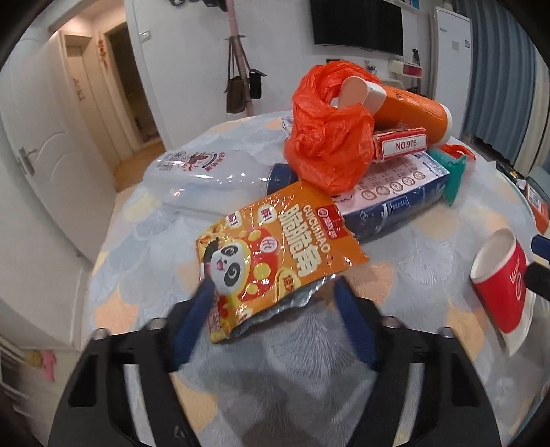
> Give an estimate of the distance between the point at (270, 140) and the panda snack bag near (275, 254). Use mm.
That's roughly 203 mm.
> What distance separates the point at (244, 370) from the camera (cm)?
Its depth is about 10.2 cm.
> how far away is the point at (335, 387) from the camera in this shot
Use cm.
It's 8.9 cm away.
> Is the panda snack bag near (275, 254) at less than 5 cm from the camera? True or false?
False
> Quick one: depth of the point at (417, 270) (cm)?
I'd estimate 12.6 cm.
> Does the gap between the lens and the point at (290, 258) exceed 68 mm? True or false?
True
